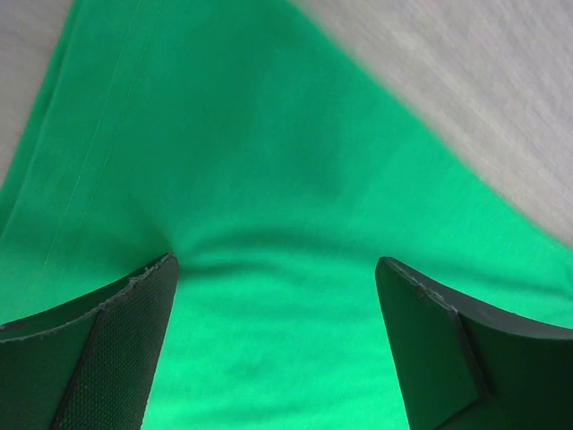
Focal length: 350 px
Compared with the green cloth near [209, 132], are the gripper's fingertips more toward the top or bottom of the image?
bottom
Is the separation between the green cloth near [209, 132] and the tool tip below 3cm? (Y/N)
N
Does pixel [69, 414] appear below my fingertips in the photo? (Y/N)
Y
